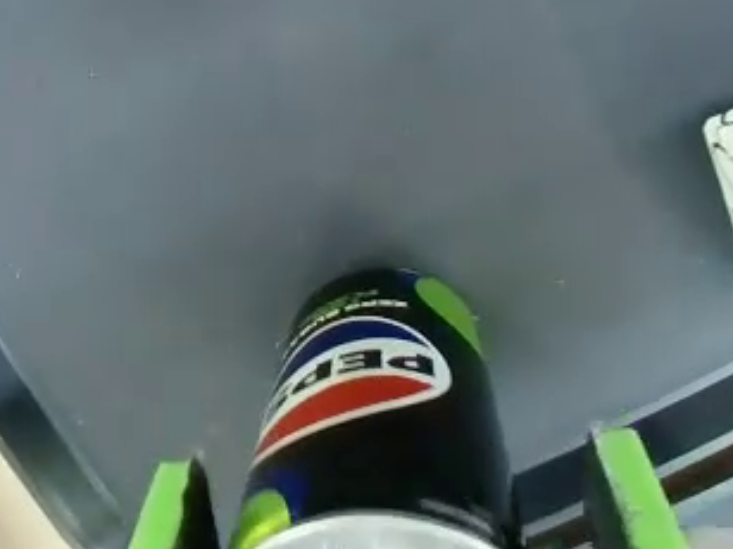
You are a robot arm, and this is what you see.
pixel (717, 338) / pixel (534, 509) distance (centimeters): 7.5
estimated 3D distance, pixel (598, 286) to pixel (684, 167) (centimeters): 4.0
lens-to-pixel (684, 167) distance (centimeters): 21.5
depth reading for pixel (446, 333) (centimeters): 18.7
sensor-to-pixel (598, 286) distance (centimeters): 22.7
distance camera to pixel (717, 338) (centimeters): 23.2
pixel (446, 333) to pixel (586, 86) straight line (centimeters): 7.5
